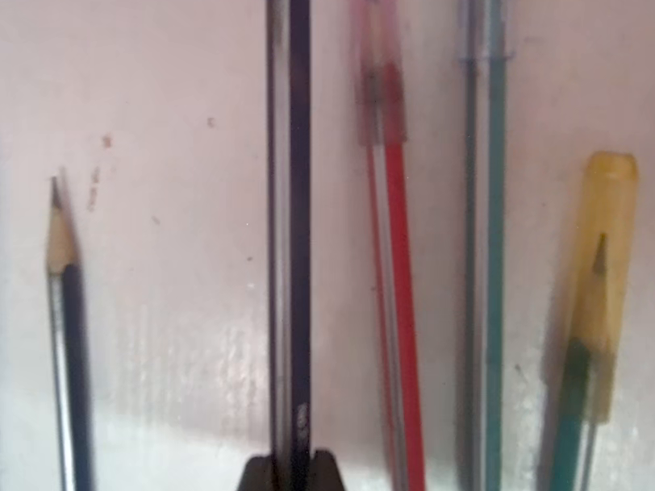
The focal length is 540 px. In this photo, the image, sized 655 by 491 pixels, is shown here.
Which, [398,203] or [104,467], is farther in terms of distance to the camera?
[104,467]

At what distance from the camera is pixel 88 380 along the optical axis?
137 mm

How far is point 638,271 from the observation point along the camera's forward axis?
113 millimetres

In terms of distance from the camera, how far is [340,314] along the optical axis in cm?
12.3

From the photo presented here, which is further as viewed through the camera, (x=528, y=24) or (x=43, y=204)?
(x=43, y=204)

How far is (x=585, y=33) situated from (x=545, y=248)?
0.040 m

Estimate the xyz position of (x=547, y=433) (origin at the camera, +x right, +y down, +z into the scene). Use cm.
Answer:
(4.5, 3.5, 12.1)

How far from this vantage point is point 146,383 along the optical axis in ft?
0.441

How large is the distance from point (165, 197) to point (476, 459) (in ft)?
0.284

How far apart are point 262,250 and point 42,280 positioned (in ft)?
0.189

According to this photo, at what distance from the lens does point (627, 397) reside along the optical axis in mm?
118

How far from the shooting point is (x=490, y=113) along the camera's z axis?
0.108m

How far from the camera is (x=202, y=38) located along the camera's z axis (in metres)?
0.115

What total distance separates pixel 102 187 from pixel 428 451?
0.093 meters

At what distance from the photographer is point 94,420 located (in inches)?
5.46

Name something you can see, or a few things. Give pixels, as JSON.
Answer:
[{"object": "dark pencil", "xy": [290, 194]}]

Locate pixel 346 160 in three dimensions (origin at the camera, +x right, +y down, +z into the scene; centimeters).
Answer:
(0.4, -1.8, 11.6)
